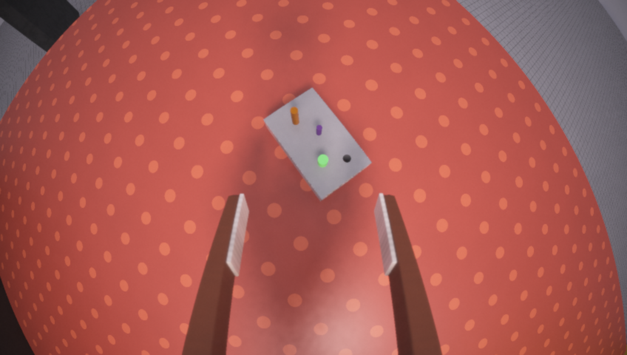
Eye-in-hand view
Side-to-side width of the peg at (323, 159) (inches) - 0.3 inches
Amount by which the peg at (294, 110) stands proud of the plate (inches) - 0.8 inches
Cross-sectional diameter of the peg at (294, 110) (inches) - 0.2 inches
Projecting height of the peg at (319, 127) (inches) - 0.5 inches
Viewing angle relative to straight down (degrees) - 9 deg
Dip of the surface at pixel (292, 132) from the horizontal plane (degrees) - 0 deg
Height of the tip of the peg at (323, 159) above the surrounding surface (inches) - 0.4 inches
